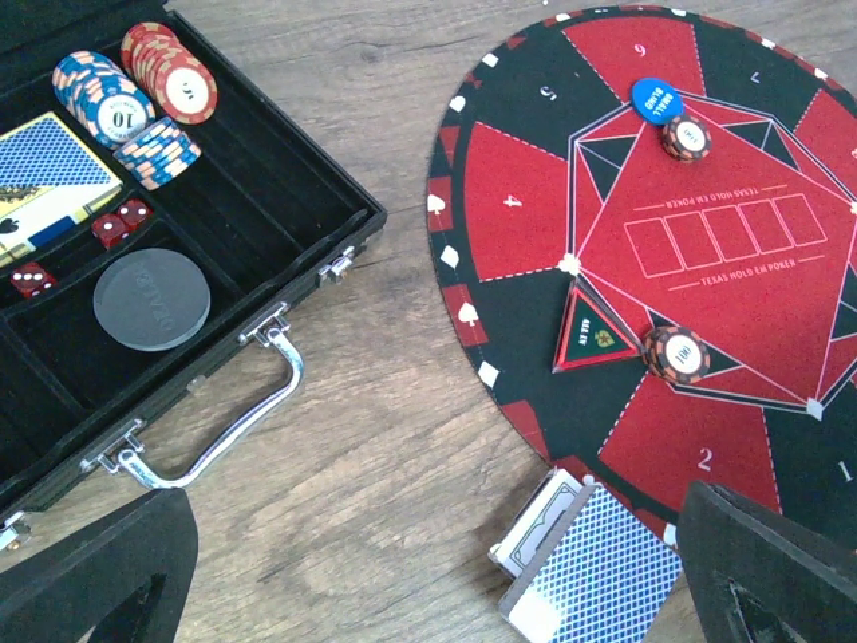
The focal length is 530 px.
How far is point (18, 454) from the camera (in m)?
0.263
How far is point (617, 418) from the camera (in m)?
0.343
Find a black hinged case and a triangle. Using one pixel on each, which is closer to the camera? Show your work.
Black hinged case: pixel (272, 220), depth ≈ 32.2 cm
Triangle: pixel (593, 338), depth ≈ 35.6 cm
Depths: 32.2 < 35.6
Answer: black hinged case
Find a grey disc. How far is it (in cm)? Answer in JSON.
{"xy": [153, 295], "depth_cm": 29.7}
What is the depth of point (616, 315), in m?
0.368
